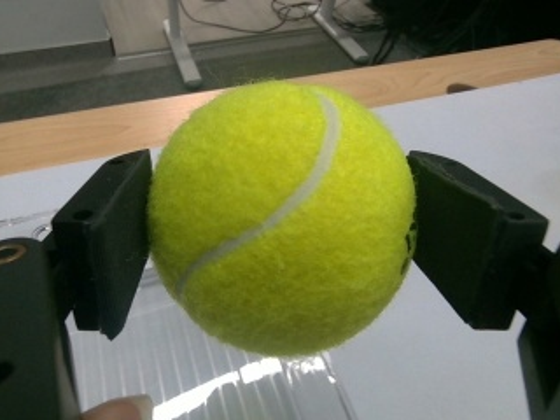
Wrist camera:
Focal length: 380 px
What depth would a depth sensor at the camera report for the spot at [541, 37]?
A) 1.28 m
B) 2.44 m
A
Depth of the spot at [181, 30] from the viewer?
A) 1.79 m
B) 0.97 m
A
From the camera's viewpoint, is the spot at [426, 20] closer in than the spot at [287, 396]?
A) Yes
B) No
B
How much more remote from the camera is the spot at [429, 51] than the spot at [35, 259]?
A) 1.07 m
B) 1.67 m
B
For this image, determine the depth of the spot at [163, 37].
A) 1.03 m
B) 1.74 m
B
